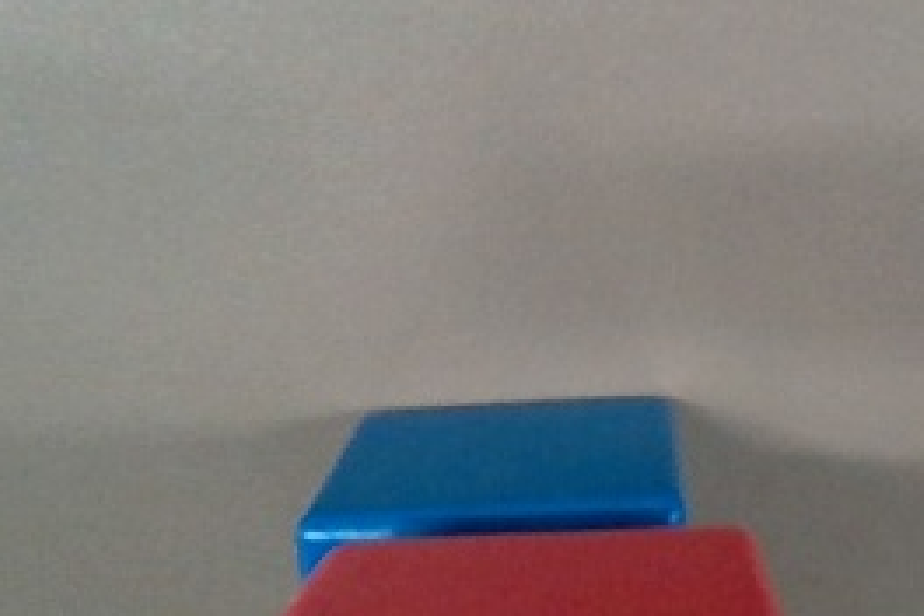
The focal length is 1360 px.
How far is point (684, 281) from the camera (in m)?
0.214
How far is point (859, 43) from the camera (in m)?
0.205
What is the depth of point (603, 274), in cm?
21.3
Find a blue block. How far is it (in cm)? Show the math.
Location: (516, 467)
Endpoints: (321, 496), (678, 446)
Size in pixels = sqrt((678 - 321)**2 + (496 - 446)**2) = 360 px
True size ~ 5.0 cm
Depth = focal length * true size / size in pixels = 1360 * 5.0 / 360 = 18.9 cm
